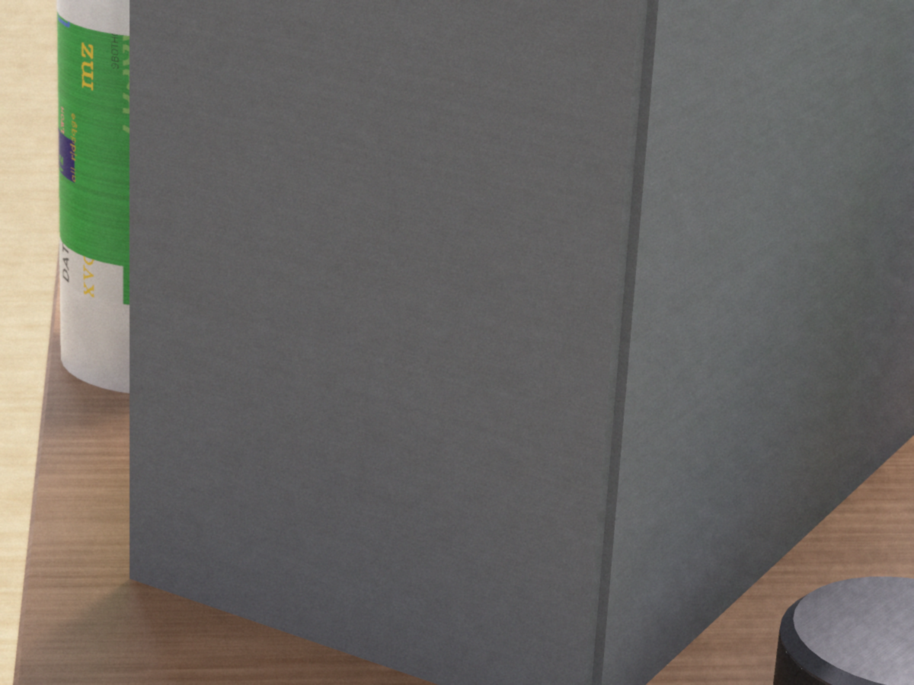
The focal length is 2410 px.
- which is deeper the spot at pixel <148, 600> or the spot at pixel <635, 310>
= spot at pixel <148, 600>
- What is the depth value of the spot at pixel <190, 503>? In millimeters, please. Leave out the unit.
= 838
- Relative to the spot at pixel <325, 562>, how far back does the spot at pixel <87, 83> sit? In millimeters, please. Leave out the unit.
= 161
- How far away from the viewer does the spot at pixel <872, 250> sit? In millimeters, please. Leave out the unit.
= 914
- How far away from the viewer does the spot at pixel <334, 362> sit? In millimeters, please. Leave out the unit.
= 787
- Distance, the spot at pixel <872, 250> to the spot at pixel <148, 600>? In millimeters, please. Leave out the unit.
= 301
